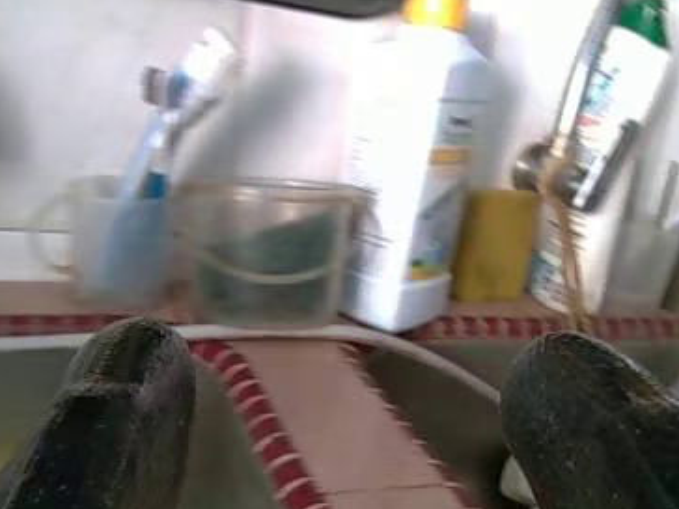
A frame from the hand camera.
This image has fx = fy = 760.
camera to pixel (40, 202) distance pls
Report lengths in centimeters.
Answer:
51.5cm
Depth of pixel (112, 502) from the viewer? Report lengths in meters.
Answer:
0.063m
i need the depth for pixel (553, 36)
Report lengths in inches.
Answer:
24.4in
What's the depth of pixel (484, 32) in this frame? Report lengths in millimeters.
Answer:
599mm
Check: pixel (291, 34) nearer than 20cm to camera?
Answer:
no
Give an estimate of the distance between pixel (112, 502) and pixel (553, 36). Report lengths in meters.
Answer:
0.620m
